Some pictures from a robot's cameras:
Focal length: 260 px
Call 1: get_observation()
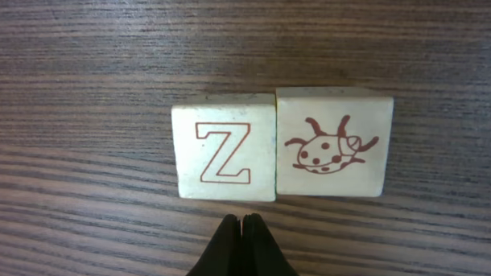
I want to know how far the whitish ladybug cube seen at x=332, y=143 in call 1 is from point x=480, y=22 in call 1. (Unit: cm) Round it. 7 centimetres
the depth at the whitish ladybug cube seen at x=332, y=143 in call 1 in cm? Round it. 7 centimetres
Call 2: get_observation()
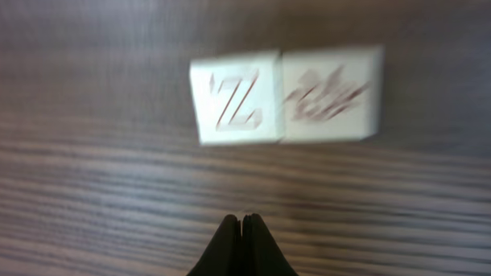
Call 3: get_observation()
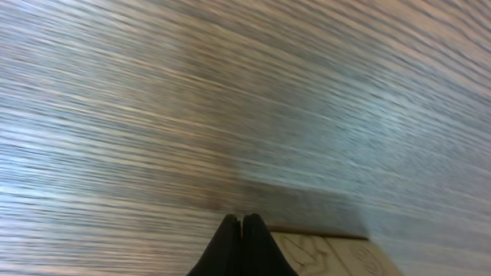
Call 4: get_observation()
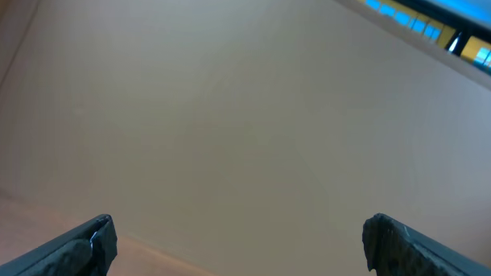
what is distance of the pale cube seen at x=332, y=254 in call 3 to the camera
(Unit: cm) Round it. 11 centimetres
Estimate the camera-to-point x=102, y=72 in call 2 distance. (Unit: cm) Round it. 13 centimetres
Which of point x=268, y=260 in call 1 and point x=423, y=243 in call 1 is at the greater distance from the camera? Point x=423, y=243 in call 1
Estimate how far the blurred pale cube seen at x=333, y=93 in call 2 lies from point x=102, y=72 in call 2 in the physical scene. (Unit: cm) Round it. 11 centimetres
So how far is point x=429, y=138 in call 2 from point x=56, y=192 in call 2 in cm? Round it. 20 centimetres
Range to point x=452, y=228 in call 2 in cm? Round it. 13 centimetres
